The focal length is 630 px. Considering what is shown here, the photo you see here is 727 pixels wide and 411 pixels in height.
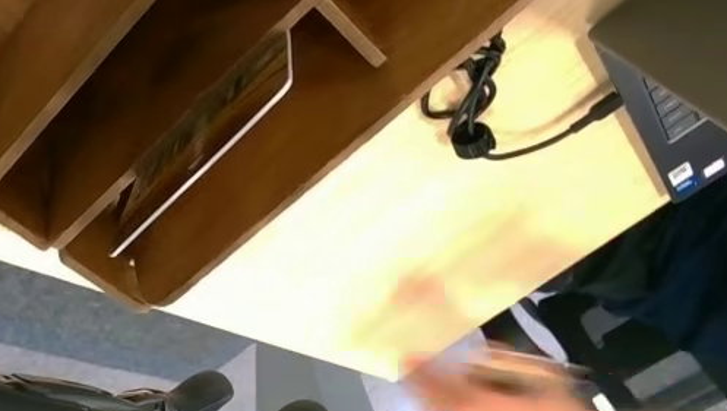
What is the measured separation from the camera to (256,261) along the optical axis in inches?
15.86

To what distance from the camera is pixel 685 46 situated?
298 millimetres

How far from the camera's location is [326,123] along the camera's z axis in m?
0.16

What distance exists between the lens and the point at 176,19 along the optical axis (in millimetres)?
175

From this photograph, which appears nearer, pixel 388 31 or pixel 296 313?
pixel 388 31

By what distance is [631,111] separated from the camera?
416 millimetres

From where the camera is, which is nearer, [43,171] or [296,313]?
[43,171]

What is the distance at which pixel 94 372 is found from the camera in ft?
5.45

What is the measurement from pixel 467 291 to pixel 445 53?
0.41m

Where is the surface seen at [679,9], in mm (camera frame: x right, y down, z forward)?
(143, -90, 321)

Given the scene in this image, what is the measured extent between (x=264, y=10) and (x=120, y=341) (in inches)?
64.04

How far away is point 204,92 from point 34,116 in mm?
43

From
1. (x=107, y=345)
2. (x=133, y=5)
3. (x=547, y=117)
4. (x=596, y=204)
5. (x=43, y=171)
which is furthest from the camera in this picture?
(x=107, y=345)

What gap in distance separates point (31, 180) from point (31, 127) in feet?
0.10

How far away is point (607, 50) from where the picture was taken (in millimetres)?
336

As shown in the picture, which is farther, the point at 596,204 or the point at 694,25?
the point at 596,204

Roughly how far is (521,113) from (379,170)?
9.0 cm

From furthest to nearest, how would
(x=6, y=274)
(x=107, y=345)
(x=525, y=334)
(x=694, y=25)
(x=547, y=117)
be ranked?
1. (x=107, y=345)
2. (x=6, y=274)
3. (x=525, y=334)
4. (x=547, y=117)
5. (x=694, y=25)

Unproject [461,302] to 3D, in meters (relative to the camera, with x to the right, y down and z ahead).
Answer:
(0.080, 0.082, 0.546)

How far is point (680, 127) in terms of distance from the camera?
452 mm

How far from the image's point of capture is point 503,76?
362 mm

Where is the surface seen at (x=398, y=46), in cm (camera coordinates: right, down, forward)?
(0.8, -3.9, 15.9)

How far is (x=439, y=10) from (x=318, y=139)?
4.2 cm
